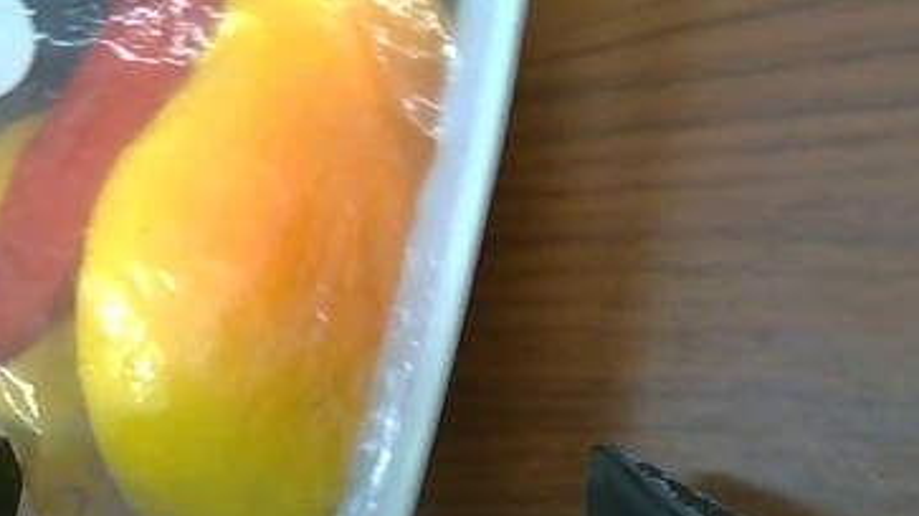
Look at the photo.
> Point to the bag.
34,150
> Can the camera see the fake food right now? (yes/no)
Yes
